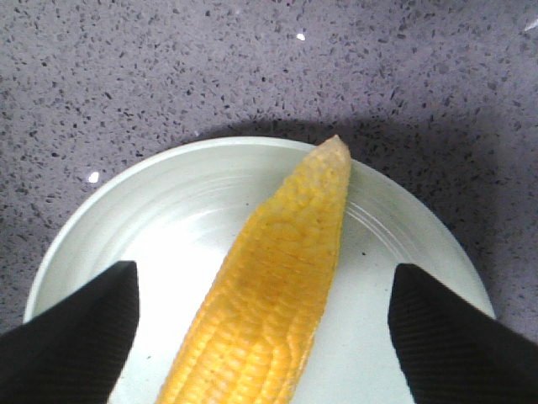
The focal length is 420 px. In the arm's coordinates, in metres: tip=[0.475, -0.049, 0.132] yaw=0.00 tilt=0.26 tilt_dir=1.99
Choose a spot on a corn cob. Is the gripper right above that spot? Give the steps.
Corn cob: pixel (244, 353)
Spot straight below the gripper: (274, 270)
Gap right in the image ≈ -0.010 m
Gap up in the image ≈ -0.029 m
Image right, in the arm's axes = (cos(yaw), sin(yaw)) = (cos(0.00), sin(0.00)) = (1.000, 0.000)
Image up, in the arm's axes = (-sin(yaw), cos(yaw)) = (0.000, 1.000)
Move = gap right × image right + gap up × image up = -0.010 × (1.000, 0.000) + (-0.029) × (0.000, 1.000) = (-0.010, -0.029) m
New position = tip + move = (0.475, -0.049) + (-0.010, -0.029) = (0.465, -0.078) m
Length of the move = √((-0.010)² + (-0.029)²) = 0.031 m
Lined up (within 0.02 m)? 0.031 ≥ 0.02, so no
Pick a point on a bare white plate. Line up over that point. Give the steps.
Bare white plate: pixel (172, 214)
Spot straight below the gripper: (274, 270)
Gap right in the image ≈ -0.049 m
Gap up in the image ≈ 0.010 m
Image right, in the arm's axes = (cos(yaw), sin(yaw)) = (cos(0.00), sin(0.00)) = (1.000, 0.000)
Image up, in the arm's axes = (-sin(yaw), cos(yaw)) = (0.000, 1.000)
Move = gap right × image right + gap up × image up = -0.049 × (1.000, 0.000) + 0.010 × (0.000, 1.000) = (-0.049, 0.010) m
New position = tip + move = (0.475, -0.049) + (-0.049, 0.010) = (0.426, -0.039) m
Length of the move = √((-0.049)² + 0.010²) = 0.050 m
Lined up to begin with (within 0.02 m)? 0.050 ≥ 0.02, so no
